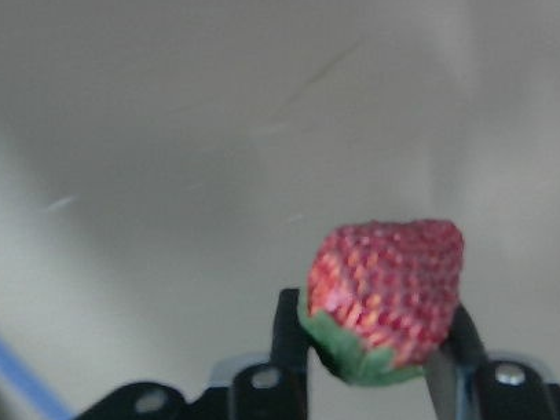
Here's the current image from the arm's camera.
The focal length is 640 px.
Query: Does the strawberry at column 381, row 298 measure wider than 0.8 inches across?
Result: yes
